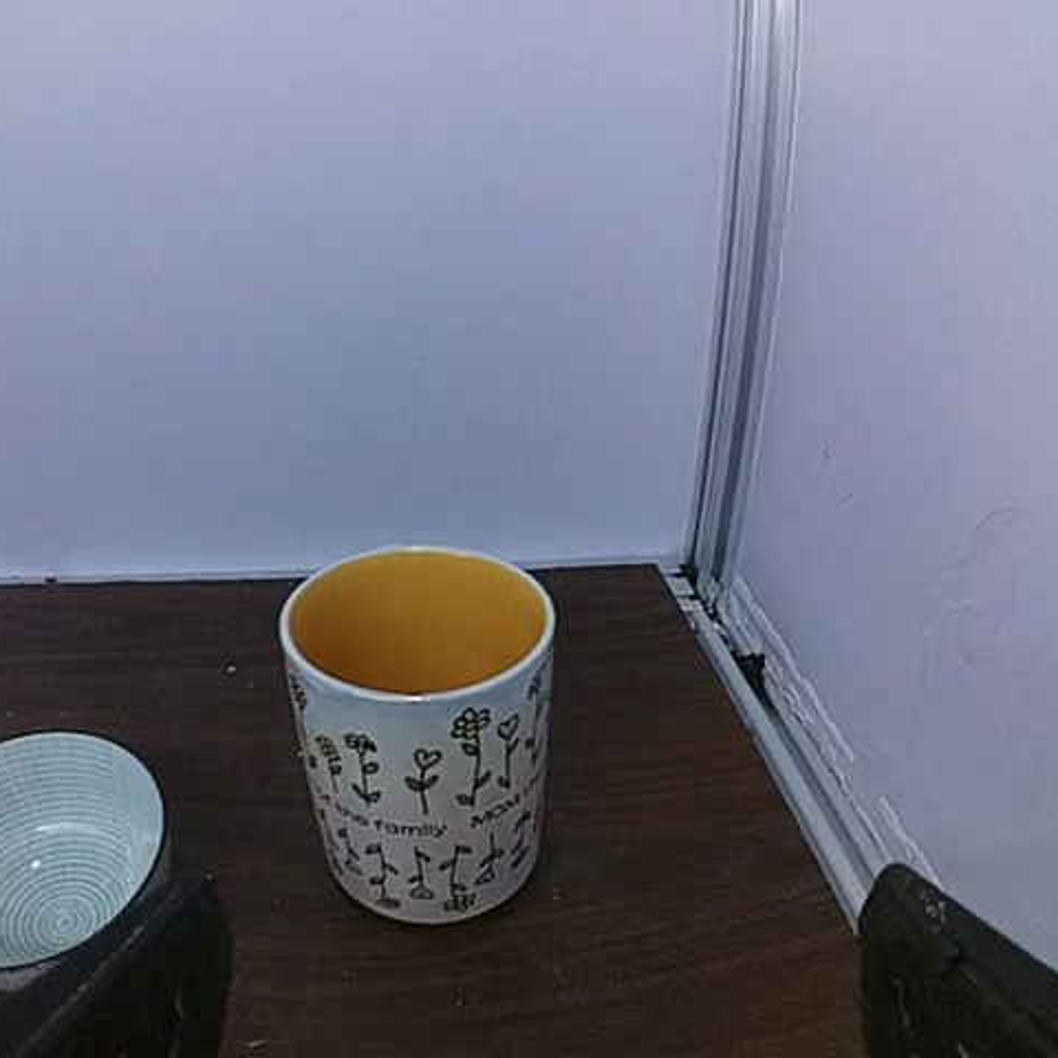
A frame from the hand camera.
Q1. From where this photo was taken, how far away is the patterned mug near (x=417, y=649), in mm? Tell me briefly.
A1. The depth of the patterned mug near (x=417, y=649) is 276 millimeters.

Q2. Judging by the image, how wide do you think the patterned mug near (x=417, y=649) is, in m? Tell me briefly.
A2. The real width of the patterned mug near (x=417, y=649) is roughly 0.08 meters.

